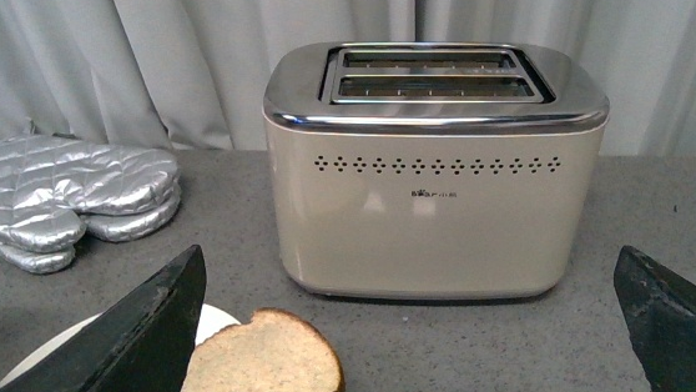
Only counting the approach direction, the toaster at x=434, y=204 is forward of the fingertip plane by 0.211 m.
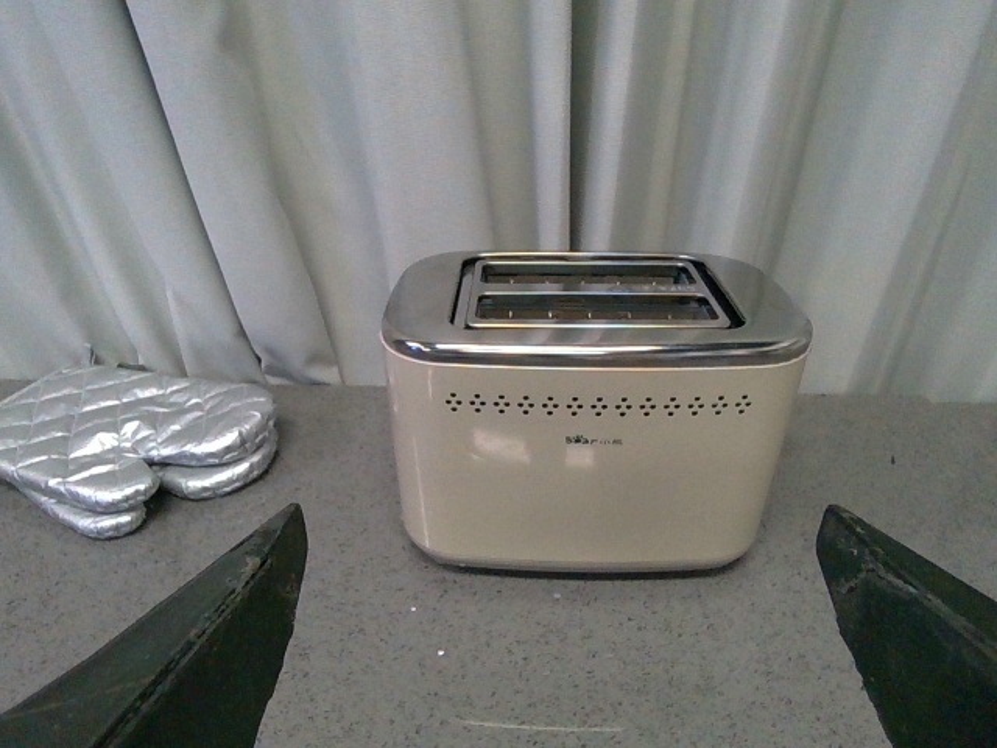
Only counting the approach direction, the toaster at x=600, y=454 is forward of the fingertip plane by 0.212 m.
